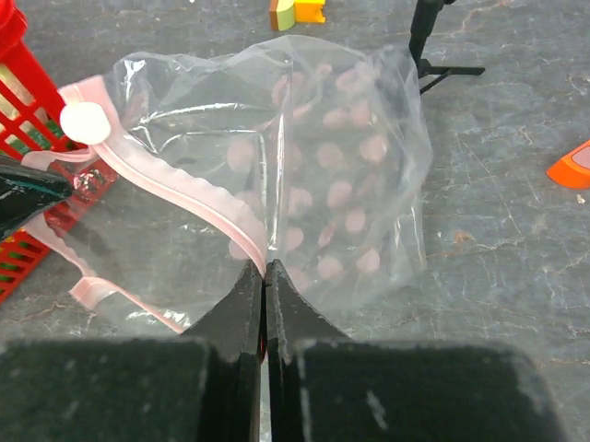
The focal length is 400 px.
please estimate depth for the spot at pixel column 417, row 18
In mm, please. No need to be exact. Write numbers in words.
Three hundred forty-one millimetres
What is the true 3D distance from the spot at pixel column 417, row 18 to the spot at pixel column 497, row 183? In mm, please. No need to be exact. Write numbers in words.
One hundred ninety millimetres
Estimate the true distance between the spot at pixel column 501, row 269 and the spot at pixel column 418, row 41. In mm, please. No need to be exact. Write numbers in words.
Two hundred twenty-seven millimetres
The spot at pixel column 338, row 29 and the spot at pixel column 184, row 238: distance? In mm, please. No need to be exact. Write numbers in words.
Three hundred twenty-seven millimetres
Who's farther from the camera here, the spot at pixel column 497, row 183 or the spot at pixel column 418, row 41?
The spot at pixel column 497, row 183
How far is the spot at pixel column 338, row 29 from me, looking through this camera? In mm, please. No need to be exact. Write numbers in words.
Five hundred twelve millimetres
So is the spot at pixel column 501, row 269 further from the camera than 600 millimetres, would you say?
No
